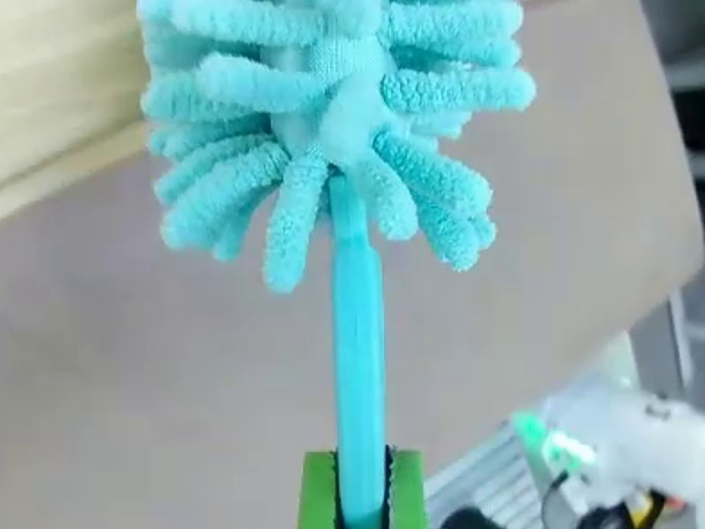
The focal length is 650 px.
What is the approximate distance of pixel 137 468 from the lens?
1.626 ft

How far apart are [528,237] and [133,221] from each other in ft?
1.26

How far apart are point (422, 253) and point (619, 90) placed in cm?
32.3

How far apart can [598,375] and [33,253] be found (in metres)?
0.74

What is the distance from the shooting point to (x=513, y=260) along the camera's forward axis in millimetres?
639

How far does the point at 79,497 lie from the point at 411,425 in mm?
310

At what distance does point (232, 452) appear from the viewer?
1.740 ft

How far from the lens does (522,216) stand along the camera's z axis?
2.097 ft

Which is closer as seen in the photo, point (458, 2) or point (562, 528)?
point (458, 2)

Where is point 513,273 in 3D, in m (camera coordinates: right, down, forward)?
(0.162, 0.008, 0.641)

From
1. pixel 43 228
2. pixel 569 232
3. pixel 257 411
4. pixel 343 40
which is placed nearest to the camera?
pixel 343 40

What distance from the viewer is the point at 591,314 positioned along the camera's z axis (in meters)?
0.69

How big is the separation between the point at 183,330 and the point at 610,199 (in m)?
0.48

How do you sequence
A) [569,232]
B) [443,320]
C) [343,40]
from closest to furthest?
[343,40]
[443,320]
[569,232]

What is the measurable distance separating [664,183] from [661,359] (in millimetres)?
1496

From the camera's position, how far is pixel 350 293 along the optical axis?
0.400 ft

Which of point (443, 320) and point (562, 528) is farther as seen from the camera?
point (562, 528)

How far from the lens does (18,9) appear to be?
0.456 feet

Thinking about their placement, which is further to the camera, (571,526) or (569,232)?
(571,526)

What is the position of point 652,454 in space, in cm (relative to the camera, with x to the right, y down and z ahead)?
(37.1, 22.8, 71.9)

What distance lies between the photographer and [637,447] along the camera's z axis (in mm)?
737

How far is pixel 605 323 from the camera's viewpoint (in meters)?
0.71

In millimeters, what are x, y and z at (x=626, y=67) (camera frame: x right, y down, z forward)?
(319, -233, 691)
